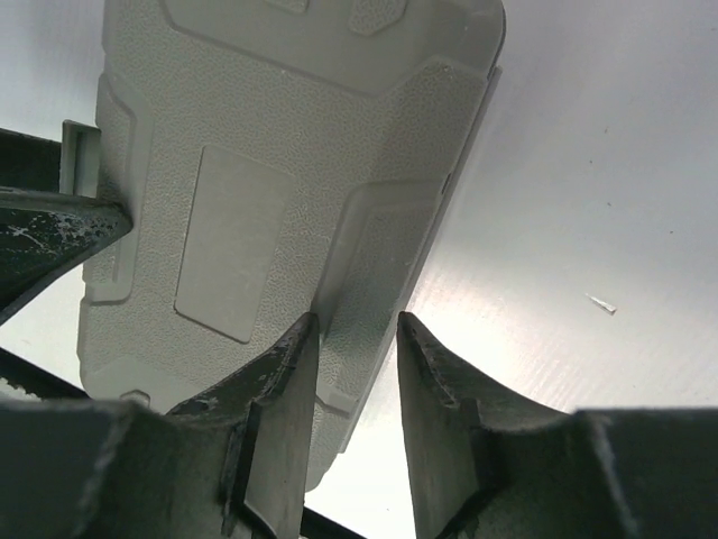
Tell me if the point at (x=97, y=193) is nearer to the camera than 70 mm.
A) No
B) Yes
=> A) No
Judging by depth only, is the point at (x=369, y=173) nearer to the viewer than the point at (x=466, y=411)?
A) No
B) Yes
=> A) No
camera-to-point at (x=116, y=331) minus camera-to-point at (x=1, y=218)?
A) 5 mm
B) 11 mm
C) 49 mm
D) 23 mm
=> C) 49 mm
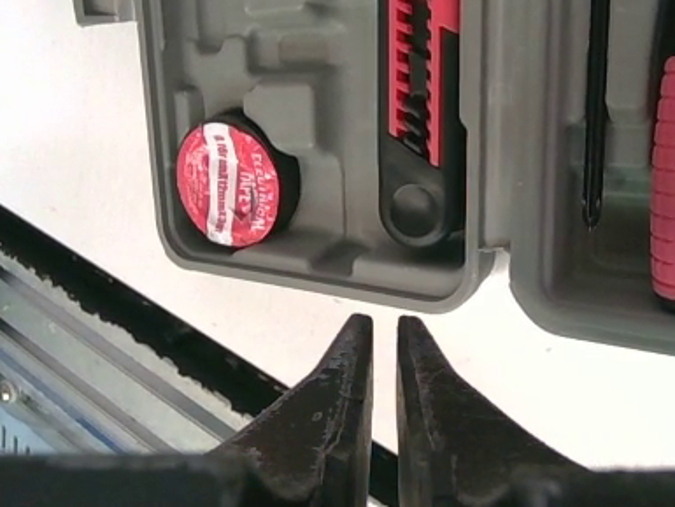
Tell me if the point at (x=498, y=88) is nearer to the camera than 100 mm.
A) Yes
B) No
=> B) No
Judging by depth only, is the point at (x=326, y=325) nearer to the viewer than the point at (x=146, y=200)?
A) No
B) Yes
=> B) Yes
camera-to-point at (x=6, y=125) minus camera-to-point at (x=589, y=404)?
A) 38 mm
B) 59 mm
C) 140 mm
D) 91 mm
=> C) 140 mm
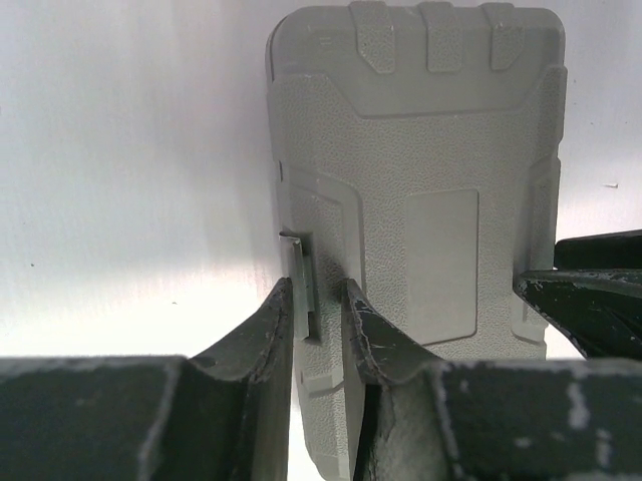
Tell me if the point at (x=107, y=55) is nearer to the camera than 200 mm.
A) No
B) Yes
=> B) Yes
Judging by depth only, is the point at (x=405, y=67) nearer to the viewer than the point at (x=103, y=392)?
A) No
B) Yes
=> A) No
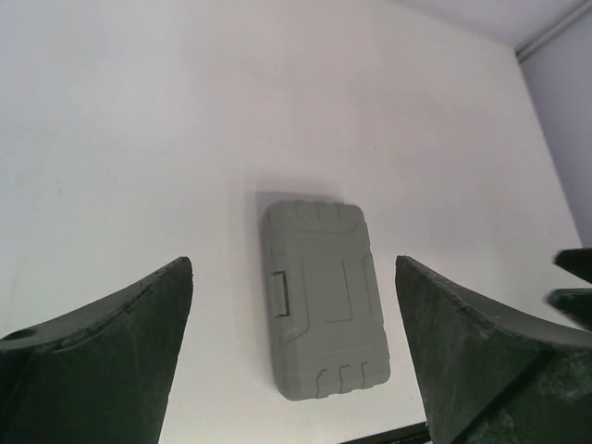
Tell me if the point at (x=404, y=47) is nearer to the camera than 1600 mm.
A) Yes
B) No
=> A) Yes
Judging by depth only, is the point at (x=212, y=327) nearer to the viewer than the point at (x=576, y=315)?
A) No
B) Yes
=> A) No
